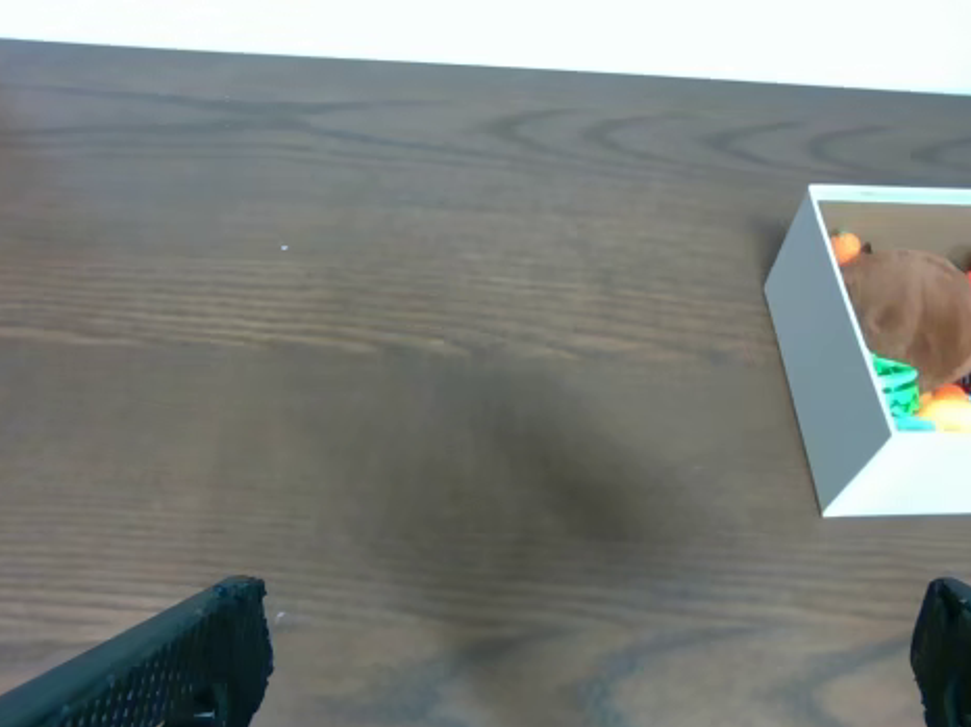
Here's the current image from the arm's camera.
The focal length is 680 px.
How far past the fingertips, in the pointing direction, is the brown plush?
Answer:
315 millimeters
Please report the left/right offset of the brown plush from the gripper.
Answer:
right: 203 millimeters
